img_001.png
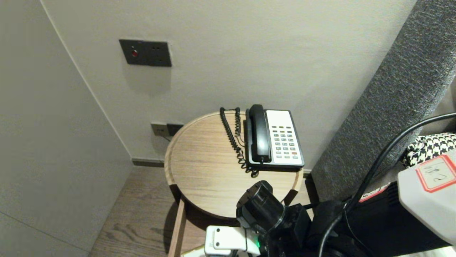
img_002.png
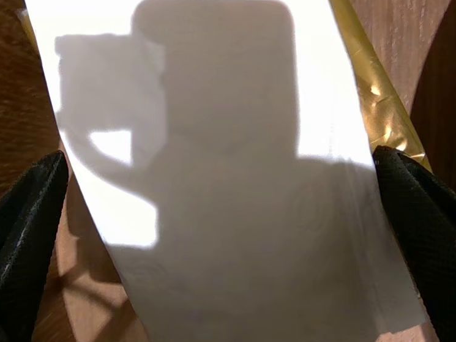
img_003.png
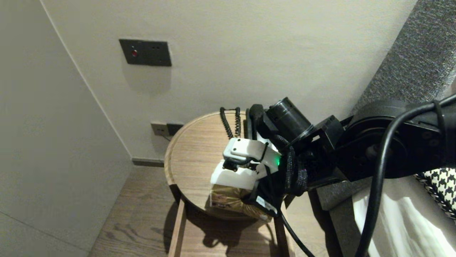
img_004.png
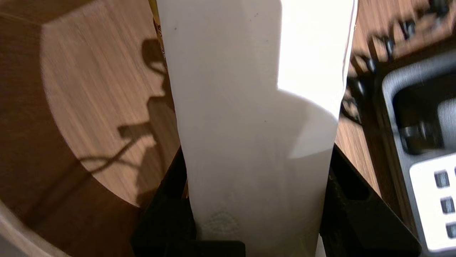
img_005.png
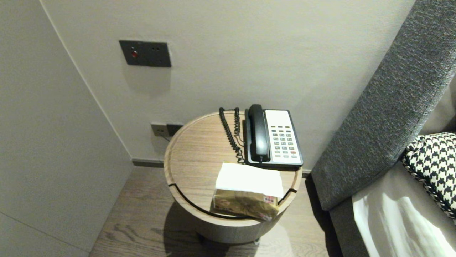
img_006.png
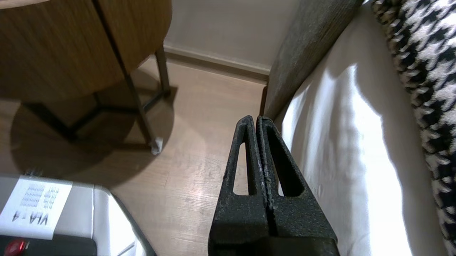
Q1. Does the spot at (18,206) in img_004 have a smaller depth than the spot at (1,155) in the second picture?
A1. nope

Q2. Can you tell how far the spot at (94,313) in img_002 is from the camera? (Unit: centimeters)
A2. 18.2 cm

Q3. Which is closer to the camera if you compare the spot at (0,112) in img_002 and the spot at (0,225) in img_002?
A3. the spot at (0,225) in img_002

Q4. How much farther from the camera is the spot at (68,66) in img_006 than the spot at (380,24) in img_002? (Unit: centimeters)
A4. 15.1 cm

